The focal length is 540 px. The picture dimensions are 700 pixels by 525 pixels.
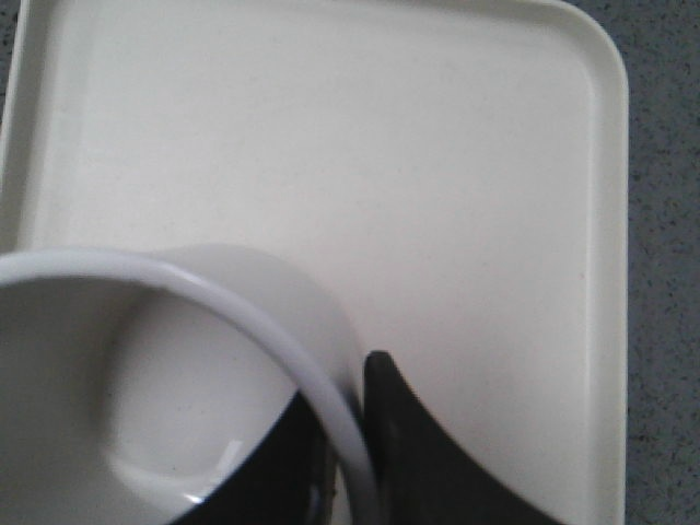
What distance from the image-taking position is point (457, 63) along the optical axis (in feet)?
0.706

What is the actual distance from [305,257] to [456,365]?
0.069 m

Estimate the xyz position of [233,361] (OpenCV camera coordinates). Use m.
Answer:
(-0.036, 0.036, 0.173)

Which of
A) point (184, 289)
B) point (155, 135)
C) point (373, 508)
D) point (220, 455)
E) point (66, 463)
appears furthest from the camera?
point (155, 135)

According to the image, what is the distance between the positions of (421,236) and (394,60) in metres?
0.070

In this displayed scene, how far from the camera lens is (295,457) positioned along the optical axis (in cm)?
7.6

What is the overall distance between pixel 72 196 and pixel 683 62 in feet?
0.828

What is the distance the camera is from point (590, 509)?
0.200 m

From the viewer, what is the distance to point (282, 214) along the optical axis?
19.7 cm

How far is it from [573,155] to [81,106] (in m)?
0.187

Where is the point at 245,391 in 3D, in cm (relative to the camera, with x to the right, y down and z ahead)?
(-3.2, 4.5, 17.2)

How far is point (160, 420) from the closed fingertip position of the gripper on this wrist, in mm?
83

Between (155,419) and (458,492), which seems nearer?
(458,492)

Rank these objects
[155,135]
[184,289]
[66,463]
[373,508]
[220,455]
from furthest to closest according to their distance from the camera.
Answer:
[155,135] > [220,455] > [66,463] > [184,289] > [373,508]

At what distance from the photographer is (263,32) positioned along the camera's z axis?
0.669 ft

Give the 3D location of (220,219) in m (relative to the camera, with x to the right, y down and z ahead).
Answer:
(-0.045, -0.011, 0.193)

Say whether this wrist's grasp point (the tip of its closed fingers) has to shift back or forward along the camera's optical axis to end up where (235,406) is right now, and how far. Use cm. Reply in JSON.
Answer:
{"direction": "forward", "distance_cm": 5.4}

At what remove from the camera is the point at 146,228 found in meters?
0.189

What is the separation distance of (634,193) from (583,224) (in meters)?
0.030

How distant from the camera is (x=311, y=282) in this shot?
19.6 cm

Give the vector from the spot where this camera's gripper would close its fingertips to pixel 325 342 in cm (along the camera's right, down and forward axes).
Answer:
(-1.0, 0.0, 7.0)

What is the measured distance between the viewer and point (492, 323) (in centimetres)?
20.5

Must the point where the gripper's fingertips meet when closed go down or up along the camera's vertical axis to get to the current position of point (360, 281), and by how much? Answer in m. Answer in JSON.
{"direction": "up", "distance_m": 0.020}

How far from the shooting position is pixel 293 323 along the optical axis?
0.585 ft

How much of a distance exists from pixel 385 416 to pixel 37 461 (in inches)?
3.97

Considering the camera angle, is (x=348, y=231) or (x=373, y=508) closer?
(x=373, y=508)

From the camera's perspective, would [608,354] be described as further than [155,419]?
Yes
